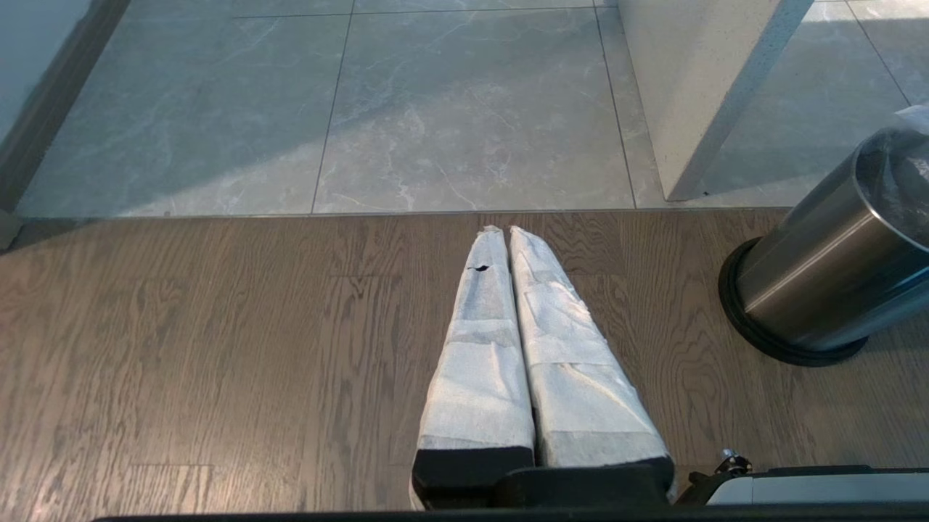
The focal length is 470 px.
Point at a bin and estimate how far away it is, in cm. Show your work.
Location: (819, 283)
Endpoints: (809, 192), (911, 312)
Size in the image = √((911 − 809)² + (312 − 192)²) = 157 px
Actual size ≈ 18.2 cm
Distance = focal length × actual size / size in the image = 470 × 18.2 / 157 = 54.5 cm
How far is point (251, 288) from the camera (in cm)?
81.7
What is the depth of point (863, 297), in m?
0.56
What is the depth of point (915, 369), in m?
0.72
